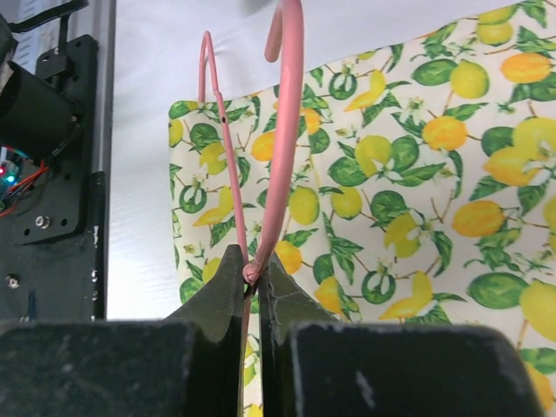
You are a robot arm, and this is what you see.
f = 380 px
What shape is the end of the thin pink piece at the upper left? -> Curved like a hook
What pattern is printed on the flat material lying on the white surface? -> It has a print of yellow and orange lemon-like fruits with green leaves on a pale background.
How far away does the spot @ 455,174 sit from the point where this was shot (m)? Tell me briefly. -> I'd say 0.212 metres.
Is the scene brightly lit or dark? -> The scene is brightly lit, with the white surface looking very pale.
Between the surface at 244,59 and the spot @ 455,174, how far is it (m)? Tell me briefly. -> Roughly 0.175 metres.
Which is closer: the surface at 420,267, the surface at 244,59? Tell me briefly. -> The closer one is the surface at 420,267.
